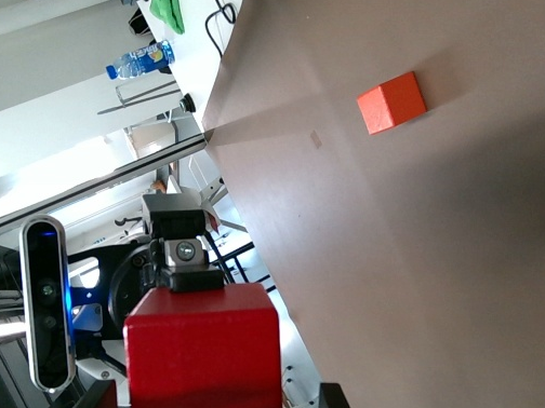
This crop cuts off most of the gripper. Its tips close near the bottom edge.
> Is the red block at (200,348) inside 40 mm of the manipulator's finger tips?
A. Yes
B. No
A. Yes
